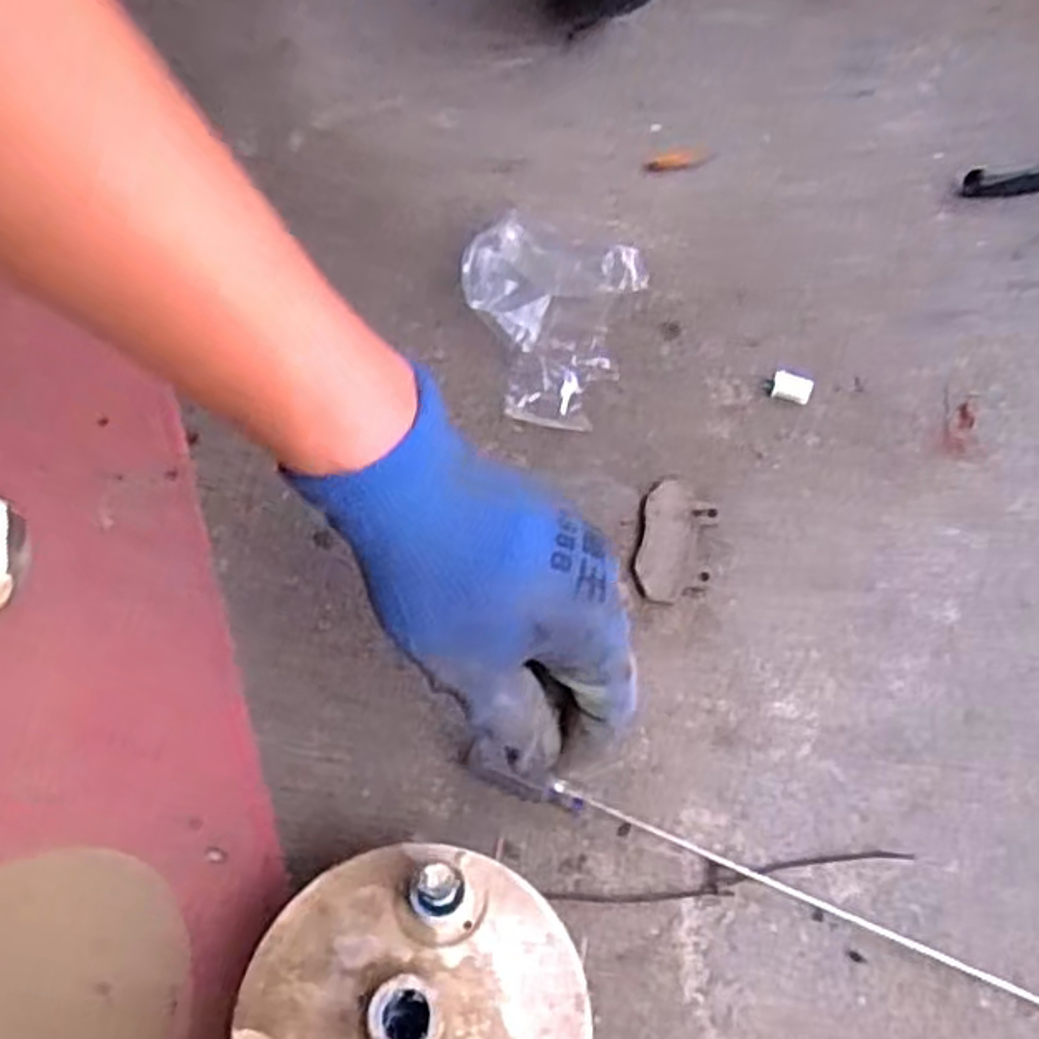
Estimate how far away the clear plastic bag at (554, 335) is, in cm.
55.9
